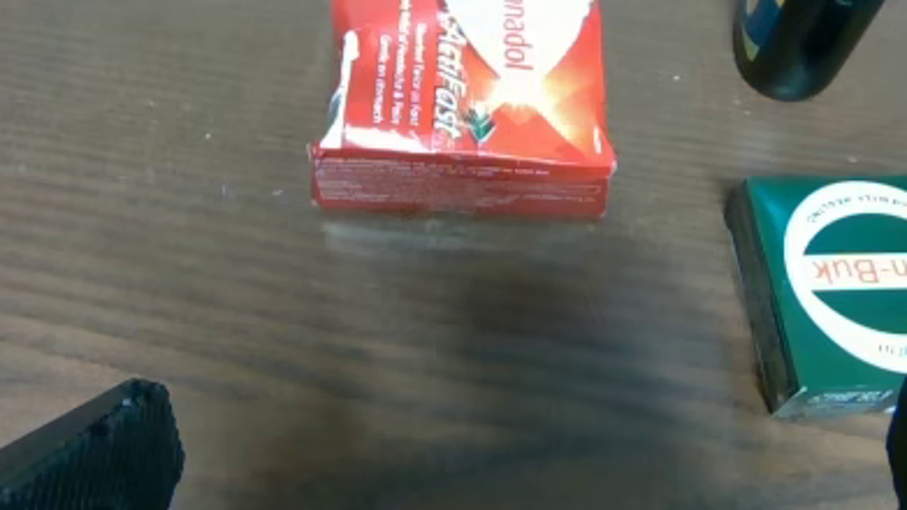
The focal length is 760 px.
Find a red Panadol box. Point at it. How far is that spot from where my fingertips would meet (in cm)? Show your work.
Where the fingertips would meet: at (508, 416), depth ≈ 9.5 cm
Red Panadol box: at (467, 133), depth ≈ 20.9 cm
Forward = object depth - fingertip depth = 20.9 - 9.5 = 11.4 cm
Right of the fingertips ≈ -1.2 cm
Down from the fingertips ≈ -3.8 cm
Total distance = sqrt(forward^2 + right^2 + down^2) = sqrt(11.4^2 + (-1.2)^2 + (-3.8)^2) = 12.1 cm
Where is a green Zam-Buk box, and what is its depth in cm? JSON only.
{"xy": [873, 300], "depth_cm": 19.7}
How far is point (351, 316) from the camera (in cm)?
21.0
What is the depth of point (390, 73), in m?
0.215
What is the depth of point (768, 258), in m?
0.205
